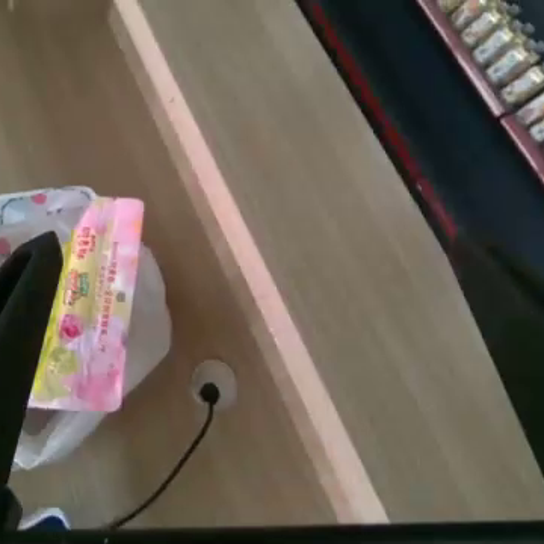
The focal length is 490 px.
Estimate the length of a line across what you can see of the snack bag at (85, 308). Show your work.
Real span ≈ 16.9 cm
Opposite edges: (74, 410), (98, 199)
Span in pixels = √((98 − 74)² + (410 − 199)²) = 212 px
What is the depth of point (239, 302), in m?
0.64
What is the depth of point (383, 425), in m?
0.32
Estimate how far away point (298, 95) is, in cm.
44.2
